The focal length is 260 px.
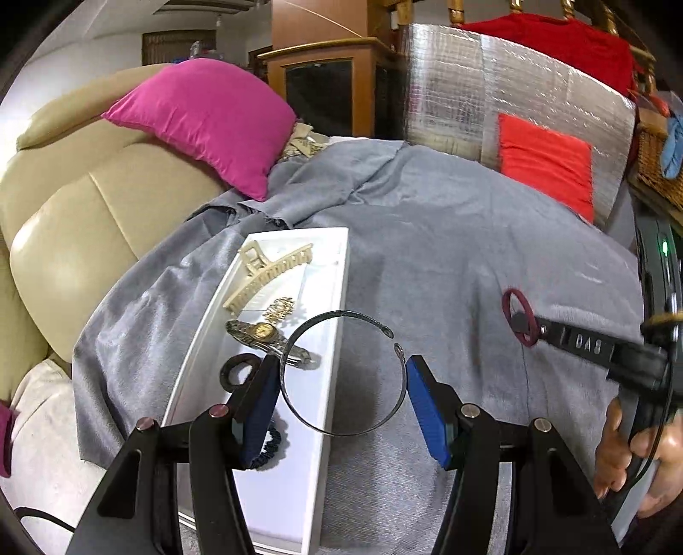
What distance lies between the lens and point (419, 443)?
0.179 meters

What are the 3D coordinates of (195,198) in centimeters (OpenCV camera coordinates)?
(-27.6, -18.1, 42.1)

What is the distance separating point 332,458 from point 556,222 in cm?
73.5

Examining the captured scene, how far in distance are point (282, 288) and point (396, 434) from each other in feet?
0.659

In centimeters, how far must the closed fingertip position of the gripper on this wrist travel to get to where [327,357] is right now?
7.3

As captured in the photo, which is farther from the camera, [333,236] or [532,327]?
[333,236]

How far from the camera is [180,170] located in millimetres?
396

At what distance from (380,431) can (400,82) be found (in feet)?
3.591

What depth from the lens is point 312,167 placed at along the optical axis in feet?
1.685

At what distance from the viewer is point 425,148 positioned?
1.997 feet

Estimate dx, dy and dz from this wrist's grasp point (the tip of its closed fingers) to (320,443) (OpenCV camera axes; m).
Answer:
(-0.013, 0.065, 0.025)

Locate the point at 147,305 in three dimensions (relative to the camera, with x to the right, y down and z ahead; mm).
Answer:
(-268, 16, 291)

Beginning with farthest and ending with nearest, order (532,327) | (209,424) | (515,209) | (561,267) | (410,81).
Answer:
1. (410,81)
2. (515,209)
3. (561,267)
4. (532,327)
5. (209,424)

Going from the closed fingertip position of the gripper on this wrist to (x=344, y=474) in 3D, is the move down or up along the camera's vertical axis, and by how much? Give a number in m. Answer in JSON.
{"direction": "down", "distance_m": 0.104}

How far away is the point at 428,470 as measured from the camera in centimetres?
16.2

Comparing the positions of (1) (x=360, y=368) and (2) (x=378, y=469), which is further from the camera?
(1) (x=360, y=368)

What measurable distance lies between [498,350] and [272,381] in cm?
23.9

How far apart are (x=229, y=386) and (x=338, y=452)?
11.4 cm

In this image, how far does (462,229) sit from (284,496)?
0.471 m

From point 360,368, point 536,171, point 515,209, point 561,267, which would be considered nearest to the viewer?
point 360,368

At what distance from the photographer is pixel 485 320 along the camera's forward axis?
0.269m

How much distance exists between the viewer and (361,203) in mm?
538

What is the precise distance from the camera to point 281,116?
520 mm

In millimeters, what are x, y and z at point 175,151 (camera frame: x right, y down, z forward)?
(-327, -281, 388)

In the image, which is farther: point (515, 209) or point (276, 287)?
point (515, 209)

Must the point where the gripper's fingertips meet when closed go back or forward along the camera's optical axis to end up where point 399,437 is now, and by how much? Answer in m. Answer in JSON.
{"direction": "forward", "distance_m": 0.055}

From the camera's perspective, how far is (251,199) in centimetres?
45.2
